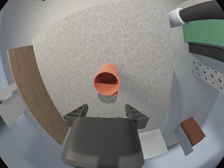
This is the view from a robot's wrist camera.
The mug at x=107, y=80 is how far from the camera? Round it. Tell me briefly.
Estimated at 13 inches.
the depth at pixel x=83, y=64? Round it. Tell me briefly.
13 inches or so.
Determine whether pixel x=152, y=94 or pixel x=176, y=78 is closer to the camera. Answer in a sentence.
The closer one is pixel x=152, y=94.
Please tell me the depth of pixel x=141, y=24 as seen from the camera. Round it. Answer in a sentence.
Pixel x=141, y=24 sits about 10 inches away.
How far does pixel x=182, y=135 lie from the point of view of this shot? Round it. Answer in a sentence.
The camera is 58 inches from pixel x=182, y=135.
Is pixel x=84, y=137 or is pixel x=144, y=152 the farther one from the camera? Answer in a sentence.
I'd go with pixel x=144, y=152.
